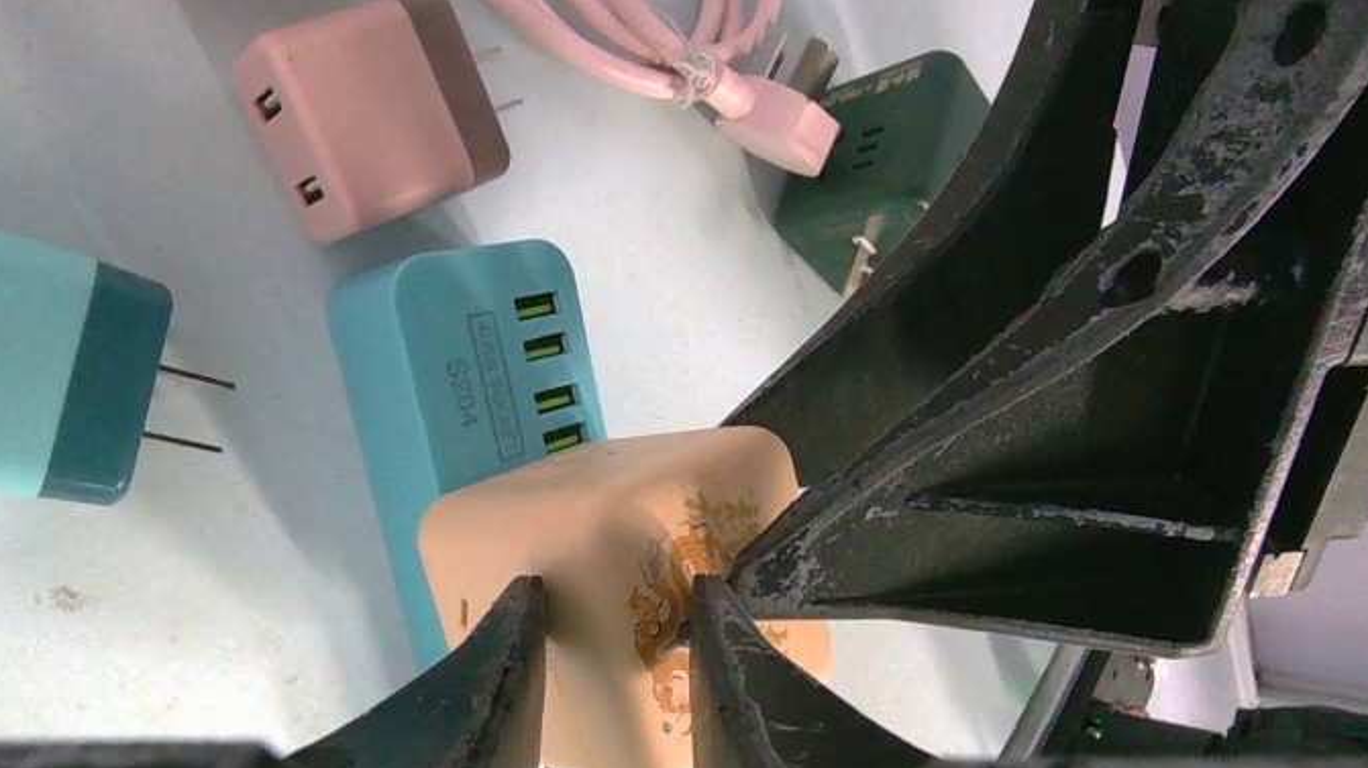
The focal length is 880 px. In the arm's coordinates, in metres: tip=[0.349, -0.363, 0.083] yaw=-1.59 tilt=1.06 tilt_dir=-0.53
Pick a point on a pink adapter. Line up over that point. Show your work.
Pink adapter: at (355, 82)
Where the gripper would land: (615, 590)
Gap right in the picture ≈ -0.021 m
Gap up in the picture ≈ 0.099 m
Picture right, in the arm's axes = (cos(yaw), sin(yaw)) = (cos(-1.59), sin(-1.59)) = (-0.019, -1.000)
Picture up, in the arm's axes = (-sin(yaw), cos(yaw)) = (1.000, -0.019)
Move = gap right × picture right + gap up × picture up = -0.021 × (-0.019, -1.000) + 0.099 × (1.000, -0.019) = (0.099, 0.019) m
New position = tip + move = (0.349, -0.363) + (0.099, 0.019) = (0.448, -0.344) m
Distance to move = √(0.099² + 0.019²) = 0.101 m
Lined up before moving (within 0.02 m)? 0.101 ≥ 0.02, so no
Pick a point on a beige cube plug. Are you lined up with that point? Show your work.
Beige cube plug: at (633, 514)
Where the gripper would land: (615, 590)
Gap right in the picture ≈ -0.001 m
Gap up in the picture ≈ 0.013 m
Picture right, in the arm's axes = (cos(yaw), sin(yaw)) = (cos(-1.59), sin(-1.59)) = (-0.019, -1.000)
Picture up, in the arm's axes = (-sin(yaw), cos(yaw)) = (1.000, -0.019)
Move = gap right × picture right + gap up × picture up = -0.001 × (-0.019, -1.000) + 0.013 × (1.000, -0.019) = (0.013, 0.001) m
New position = tip + move = (0.349, -0.363) + (0.013, 0.001) = (0.362, -0.362) m
Distance to move = √(0.013² + 0.001²) = 0.013 m
Lined up (within 0.02 m)? 0.013 < 0.02, so yes
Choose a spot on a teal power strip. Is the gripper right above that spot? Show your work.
Teal power strip: at (459, 333)
Where the gripper would land: (615, 590)
Gap right in the picture ≈ 0.000 m
Gap up in the picture ≈ 0.050 m
Picture right, in the arm's axes = (cos(yaw), sin(yaw)) = (cos(-1.59), sin(-1.59)) = (-0.019, -1.000)
Picture up, in the arm's axes = (-sin(yaw), cos(yaw)) = (1.000, -0.019)
Move = gap right × picture right + gap up × picture up = 0.000 × (-0.019, -1.000) + 0.050 × (1.000, -0.019) = (0.050, -0.001) m
New position = tip + move = (0.349, -0.363) + (0.050, -0.001) = (0.399, -0.364) m
Distance to move = √(0.050² + (-0.001)²) = 0.050 m
Lined up (within 0.02 m)? 0.050 ≥ 0.02, so no
